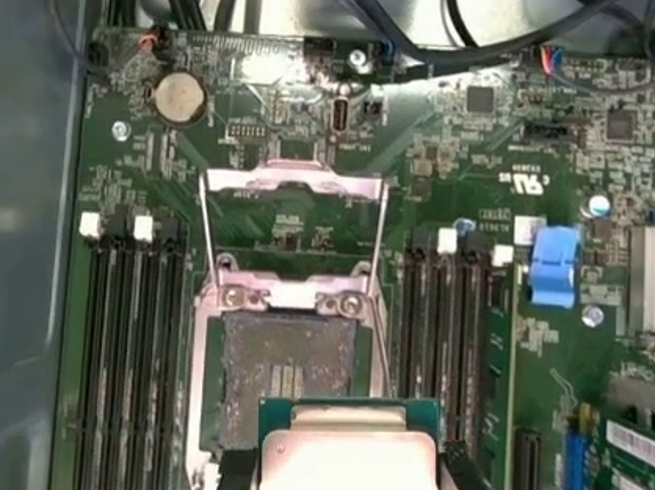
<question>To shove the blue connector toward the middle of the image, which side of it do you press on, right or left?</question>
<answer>right</answer>
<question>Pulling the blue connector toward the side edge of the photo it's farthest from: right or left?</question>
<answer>left</answer>
